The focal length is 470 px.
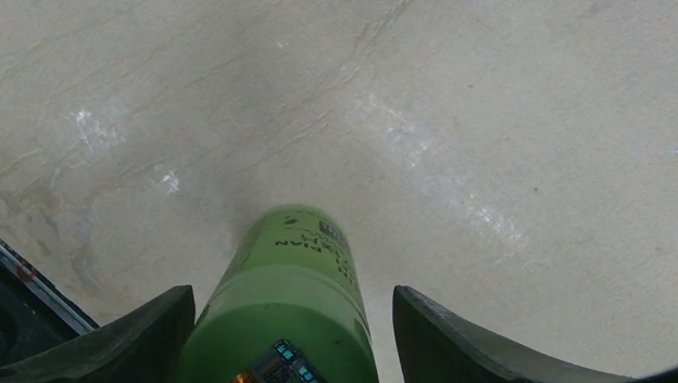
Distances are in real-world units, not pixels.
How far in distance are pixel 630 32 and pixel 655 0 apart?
0.02m

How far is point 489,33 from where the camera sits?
0.20 m

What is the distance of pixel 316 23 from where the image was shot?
19.9 cm

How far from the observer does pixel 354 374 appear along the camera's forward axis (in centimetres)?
11.1

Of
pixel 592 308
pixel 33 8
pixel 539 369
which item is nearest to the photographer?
pixel 539 369

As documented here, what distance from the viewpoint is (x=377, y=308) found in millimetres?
222

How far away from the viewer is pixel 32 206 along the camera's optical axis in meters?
0.21

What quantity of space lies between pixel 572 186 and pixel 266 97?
14.0cm

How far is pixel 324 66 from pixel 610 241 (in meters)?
0.15

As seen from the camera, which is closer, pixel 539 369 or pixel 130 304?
pixel 539 369

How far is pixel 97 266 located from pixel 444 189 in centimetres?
16.3

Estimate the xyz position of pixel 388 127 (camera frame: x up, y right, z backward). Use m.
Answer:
(0.028, 0.021, -0.208)

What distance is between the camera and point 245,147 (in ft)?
0.68

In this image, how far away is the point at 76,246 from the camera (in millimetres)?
211

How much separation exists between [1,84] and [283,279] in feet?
0.56

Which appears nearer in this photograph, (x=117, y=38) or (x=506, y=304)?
(x=117, y=38)

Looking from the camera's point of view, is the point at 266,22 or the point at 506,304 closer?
the point at 266,22

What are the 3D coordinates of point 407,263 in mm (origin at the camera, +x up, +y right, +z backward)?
(-32, 31, -219)

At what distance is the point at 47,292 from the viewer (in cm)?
21.4

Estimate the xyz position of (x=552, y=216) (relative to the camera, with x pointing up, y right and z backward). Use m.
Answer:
(-0.011, 0.094, -0.218)

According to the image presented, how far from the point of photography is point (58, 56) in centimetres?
19.6

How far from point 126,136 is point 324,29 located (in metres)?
0.10

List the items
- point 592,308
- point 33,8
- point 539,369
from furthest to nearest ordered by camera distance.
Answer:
point 592,308
point 33,8
point 539,369
